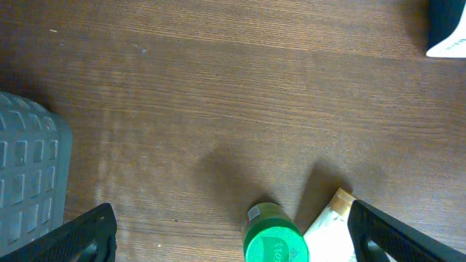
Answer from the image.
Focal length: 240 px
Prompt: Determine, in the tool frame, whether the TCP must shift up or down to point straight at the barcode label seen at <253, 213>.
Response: down

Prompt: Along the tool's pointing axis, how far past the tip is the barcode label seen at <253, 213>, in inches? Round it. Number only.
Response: 6

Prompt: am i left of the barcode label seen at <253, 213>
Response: yes

